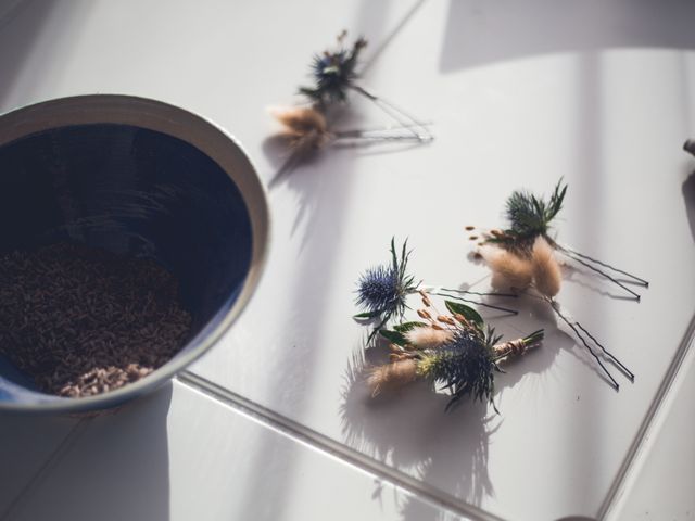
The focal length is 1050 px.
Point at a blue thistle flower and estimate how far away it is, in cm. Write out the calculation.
Pixel: (386, 289)
Edge pixels: (369, 339), (406, 241)
Size in the image = sqrt((406 - 369)**2 + (339 - 241)**2) = 105 px
True size ~ 4.6 cm
Depth = focal length * true size / size in the image = 1050 * 4.6 / 105 = 46.0 cm
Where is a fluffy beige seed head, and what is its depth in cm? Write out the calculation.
Pixel: (303, 127)
Edge pixels: (272, 107), (328, 142)
Size in the image = sqrt((328 - 272)**2 + (142 - 107)**2) = 66 px
True size ~ 3.3 cm
Depth = focal length * true size / size in the image = 1050 * 3.3 / 66 = 52.5 cm
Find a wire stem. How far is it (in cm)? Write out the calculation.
Pixel: (603, 264)
Edge pixels: (556, 243), (648, 283)
Size in the image = sqrt((648 - 556)**2 + (283 - 243)**2) = 100 px
True size ~ 4.7 cm
Depth = focal length * true size / size in the image = 1050 * 4.7 / 100 = 49.4 cm
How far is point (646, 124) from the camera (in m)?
0.528
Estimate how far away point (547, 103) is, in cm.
54.2
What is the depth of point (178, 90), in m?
0.550
